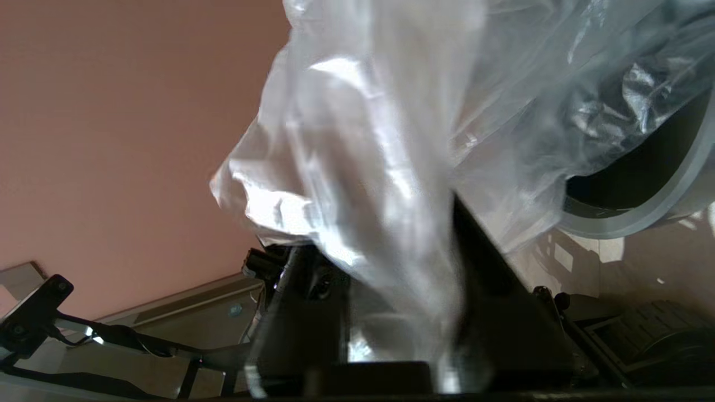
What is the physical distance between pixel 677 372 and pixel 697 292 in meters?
0.12

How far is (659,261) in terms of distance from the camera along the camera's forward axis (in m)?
0.55

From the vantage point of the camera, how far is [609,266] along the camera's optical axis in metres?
0.68

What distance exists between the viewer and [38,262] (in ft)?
2.91

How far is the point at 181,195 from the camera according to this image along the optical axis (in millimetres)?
901

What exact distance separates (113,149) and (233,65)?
34.4 centimetres

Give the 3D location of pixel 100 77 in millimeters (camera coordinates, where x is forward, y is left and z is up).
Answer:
(776, 558, 270)

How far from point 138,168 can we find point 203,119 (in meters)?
0.20

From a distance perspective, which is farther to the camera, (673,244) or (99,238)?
(99,238)

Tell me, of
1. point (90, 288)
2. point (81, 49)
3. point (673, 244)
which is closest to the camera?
point (673, 244)

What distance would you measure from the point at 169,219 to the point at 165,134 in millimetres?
216

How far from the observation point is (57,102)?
0.78m

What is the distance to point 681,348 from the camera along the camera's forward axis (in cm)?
48.5

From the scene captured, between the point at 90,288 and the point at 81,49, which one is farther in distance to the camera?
the point at 90,288

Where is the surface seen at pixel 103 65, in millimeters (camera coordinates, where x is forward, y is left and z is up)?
(769, 549, 292)

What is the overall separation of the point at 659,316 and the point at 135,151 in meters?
1.05

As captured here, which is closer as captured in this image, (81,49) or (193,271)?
(81,49)

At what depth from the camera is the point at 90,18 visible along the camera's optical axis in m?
0.73

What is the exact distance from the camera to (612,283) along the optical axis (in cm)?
69.4

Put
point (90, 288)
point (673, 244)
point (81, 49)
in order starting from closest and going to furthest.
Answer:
point (673, 244) < point (81, 49) < point (90, 288)

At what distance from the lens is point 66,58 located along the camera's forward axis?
2.471ft

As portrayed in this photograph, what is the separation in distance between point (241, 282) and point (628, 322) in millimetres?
858

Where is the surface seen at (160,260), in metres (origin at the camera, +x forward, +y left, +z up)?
(0.947, 0.522, -0.155)
